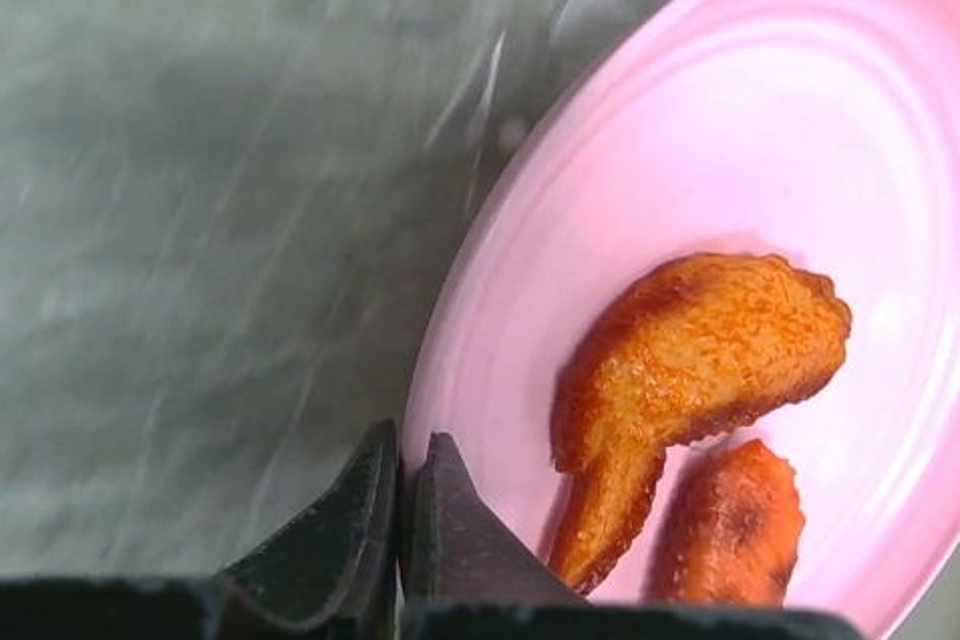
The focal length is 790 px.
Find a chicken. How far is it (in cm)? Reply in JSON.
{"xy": [727, 546], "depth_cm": 18.5}
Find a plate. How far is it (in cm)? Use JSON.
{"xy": [844, 105], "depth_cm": 17.2}
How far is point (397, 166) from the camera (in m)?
0.174
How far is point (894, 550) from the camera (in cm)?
23.1
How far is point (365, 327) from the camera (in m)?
0.184
